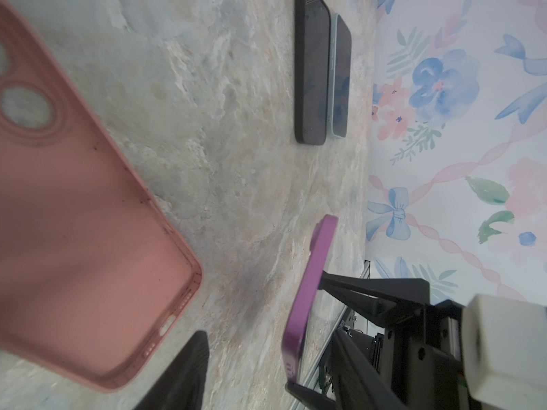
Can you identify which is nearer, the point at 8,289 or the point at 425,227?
the point at 8,289

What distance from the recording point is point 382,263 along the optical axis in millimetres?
706

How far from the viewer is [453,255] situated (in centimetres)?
60.1

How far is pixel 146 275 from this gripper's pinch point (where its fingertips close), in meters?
0.081

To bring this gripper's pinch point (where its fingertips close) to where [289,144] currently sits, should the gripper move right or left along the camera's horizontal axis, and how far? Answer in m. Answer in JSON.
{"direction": "right", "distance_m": 0.020}

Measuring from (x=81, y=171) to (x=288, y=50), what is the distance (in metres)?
0.219

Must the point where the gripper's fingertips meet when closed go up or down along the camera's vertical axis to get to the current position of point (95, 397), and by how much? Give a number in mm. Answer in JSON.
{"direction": "down", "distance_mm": 38}

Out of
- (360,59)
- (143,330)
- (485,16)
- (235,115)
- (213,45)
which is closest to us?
(143,330)

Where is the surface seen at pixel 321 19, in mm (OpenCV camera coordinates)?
(56, -203, 274)

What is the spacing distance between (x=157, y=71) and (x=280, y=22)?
0.154m

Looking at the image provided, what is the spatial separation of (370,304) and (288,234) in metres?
0.110

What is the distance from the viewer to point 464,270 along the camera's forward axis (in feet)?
1.948

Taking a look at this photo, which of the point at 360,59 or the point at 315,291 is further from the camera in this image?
the point at 360,59

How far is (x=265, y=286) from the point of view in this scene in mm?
234

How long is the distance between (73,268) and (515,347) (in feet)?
0.597

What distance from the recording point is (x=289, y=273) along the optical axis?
27.7 centimetres

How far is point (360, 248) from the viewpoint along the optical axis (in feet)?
1.965

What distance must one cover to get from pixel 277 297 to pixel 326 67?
27.4 centimetres

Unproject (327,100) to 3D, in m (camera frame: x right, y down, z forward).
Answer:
(0.071, -0.130, 0.309)

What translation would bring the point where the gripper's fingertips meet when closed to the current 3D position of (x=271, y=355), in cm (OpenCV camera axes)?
(0.0, 10.6, 16.3)

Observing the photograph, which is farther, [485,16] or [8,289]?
[485,16]

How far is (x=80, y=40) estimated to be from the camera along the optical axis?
0.099 metres

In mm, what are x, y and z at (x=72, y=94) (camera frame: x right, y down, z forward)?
(-86, -44, 98)

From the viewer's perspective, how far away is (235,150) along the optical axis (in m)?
0.184

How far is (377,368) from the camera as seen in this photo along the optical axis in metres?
0.312

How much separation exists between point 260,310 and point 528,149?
0.645 metres

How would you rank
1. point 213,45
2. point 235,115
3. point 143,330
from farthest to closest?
point 235,115 > point 213,45 > point 143,330
